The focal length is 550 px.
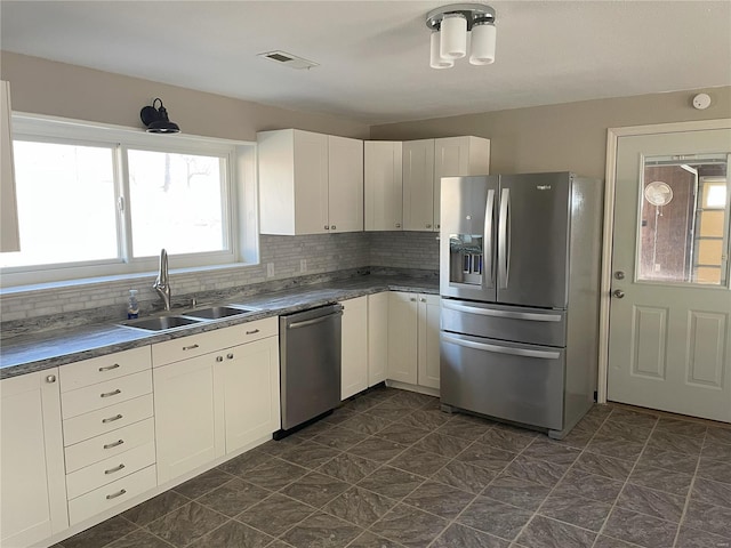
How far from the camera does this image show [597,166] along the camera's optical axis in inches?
162

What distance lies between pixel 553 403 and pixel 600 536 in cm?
112

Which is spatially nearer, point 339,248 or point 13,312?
point 13,312

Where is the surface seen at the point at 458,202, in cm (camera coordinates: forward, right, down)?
(387, 65, -50)

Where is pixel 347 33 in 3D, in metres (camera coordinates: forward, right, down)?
(2.52, -0.08, -1.09)

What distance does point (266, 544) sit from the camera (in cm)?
254

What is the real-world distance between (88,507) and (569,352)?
9.51 feet

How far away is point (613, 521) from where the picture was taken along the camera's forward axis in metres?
2.69

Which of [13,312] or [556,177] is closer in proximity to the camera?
[13,312]

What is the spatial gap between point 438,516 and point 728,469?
1.78 meters

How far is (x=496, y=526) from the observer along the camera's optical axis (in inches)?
105

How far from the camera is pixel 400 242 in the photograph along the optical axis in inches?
204

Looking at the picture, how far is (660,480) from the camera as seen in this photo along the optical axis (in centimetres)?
308

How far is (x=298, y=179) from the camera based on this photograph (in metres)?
4.03

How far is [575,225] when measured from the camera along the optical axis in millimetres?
3570

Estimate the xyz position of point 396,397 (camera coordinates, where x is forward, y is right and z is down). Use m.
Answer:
(4.46, 0.25, 1.00)

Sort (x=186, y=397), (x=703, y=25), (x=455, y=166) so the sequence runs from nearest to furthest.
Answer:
(x=703, y=25), (x=186, y=397), (x=455, y=166)

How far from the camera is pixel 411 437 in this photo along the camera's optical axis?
3.68 metres

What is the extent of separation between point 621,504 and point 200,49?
314 cm

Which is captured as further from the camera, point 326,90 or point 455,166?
point 455,166

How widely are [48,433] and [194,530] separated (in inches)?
31.8

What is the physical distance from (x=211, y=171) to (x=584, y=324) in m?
2.89

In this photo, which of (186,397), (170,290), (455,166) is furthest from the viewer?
(455,166)
